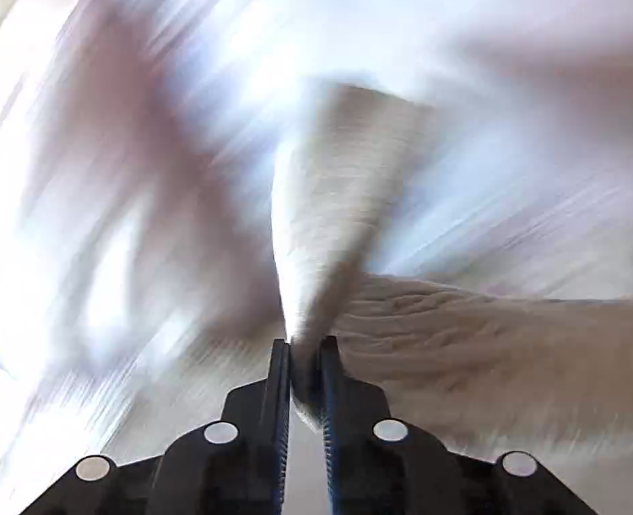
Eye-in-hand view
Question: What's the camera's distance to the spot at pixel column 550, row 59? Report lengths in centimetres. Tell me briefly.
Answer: I'd estimate 19.4 cm.

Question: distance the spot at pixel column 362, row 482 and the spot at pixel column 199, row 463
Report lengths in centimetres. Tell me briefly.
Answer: Around 2.9 cm.

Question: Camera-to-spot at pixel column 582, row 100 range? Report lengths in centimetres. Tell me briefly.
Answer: I'd say 20.4 cm.

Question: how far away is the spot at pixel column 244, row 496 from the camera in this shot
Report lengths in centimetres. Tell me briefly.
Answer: It's about 6.6 cm away.

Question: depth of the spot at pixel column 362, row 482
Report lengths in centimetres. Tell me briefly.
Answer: It's 6.7 cm away.

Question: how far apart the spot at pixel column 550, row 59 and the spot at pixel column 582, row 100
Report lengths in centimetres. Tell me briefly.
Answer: It comes to 3.5 cm.

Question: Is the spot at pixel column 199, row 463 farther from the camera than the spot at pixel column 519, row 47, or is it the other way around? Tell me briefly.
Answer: I think the spot at pixel column 519, row 47.

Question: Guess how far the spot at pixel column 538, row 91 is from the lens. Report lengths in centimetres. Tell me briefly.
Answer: Depth: 20.7 cm.

